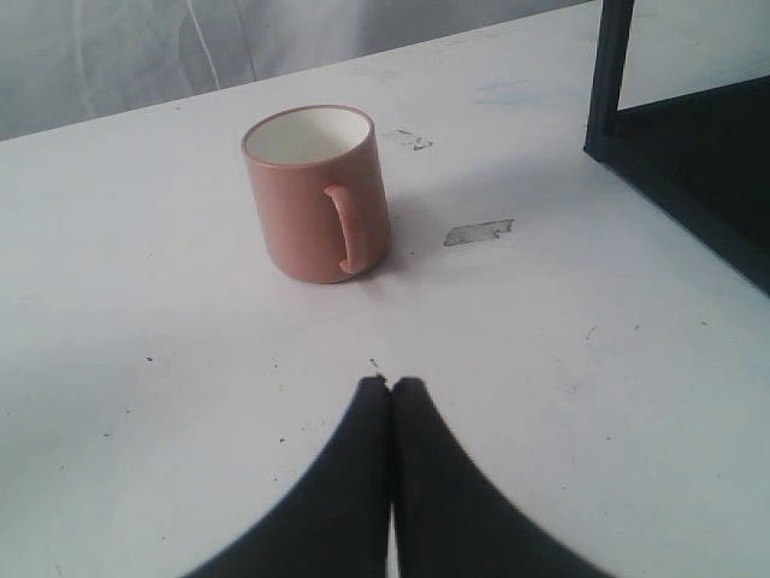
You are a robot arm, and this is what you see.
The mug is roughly 0.08 metres across.
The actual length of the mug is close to 0.12 metres.
